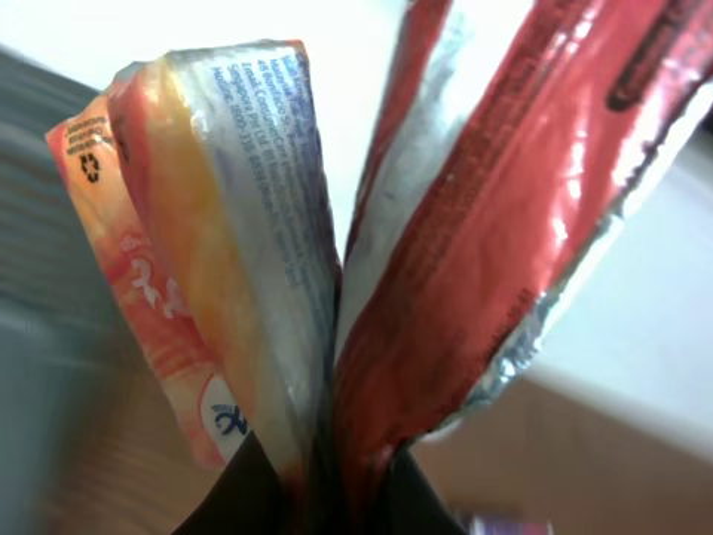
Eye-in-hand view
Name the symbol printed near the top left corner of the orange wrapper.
A recycling symbol
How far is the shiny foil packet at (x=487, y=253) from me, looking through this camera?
69 millimetres.
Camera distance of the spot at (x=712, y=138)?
461 millimetres.
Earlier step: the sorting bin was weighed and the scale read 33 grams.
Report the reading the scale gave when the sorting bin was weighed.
33 grams
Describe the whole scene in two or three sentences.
Two shiny, crumpled wrappers, one orange and white and the other red and silver, fan out in a V shape from the dark gripper at the bottom of the view. Behind them, the background is very blurred, with a bright white area, a grey-green area on the left and brown surfaces lower down.
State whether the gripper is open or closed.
Closed on the wrappers
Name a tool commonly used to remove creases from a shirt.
An iron
